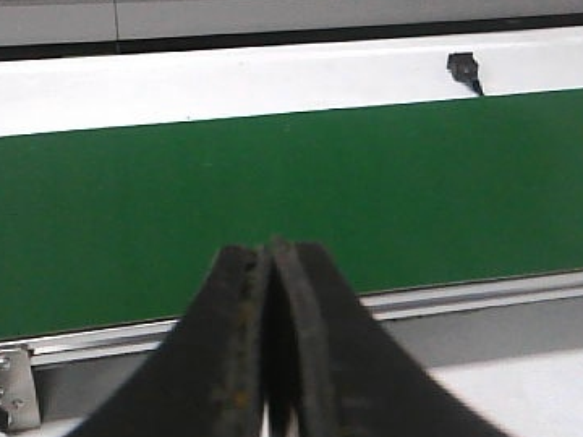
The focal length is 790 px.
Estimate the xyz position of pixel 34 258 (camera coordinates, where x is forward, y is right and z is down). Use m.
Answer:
(0.415, -0.133, 0.020)

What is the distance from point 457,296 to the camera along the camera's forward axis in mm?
422

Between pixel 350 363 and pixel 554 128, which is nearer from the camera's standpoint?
pixel 350 363

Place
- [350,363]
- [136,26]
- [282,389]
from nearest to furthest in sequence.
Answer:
1. [350,363]
2. [282,389]
3. [136,26]

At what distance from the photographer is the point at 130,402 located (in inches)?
3.05

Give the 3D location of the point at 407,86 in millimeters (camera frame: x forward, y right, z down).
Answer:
(655, 96, -109)

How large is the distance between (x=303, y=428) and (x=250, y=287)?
0.025 meters

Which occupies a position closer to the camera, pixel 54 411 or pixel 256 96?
pixel 54 411

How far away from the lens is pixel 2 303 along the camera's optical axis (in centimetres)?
39.3

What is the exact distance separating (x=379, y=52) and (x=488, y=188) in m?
0.255

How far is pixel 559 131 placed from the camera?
50.7cm

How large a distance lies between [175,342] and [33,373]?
33.5cm

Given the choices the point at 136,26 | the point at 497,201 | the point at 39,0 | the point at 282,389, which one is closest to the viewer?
the point at 282,389

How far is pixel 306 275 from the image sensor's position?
0.107 metres

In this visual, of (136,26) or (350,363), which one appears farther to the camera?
(136,26)

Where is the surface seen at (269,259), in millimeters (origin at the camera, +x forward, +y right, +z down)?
(113, -3, 6)

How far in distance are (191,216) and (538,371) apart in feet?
0.704

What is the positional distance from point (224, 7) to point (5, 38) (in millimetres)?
183

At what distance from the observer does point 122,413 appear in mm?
75

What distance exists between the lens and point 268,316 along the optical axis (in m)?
0.110

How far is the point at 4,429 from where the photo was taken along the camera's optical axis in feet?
1.260

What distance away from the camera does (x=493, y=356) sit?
476 mm
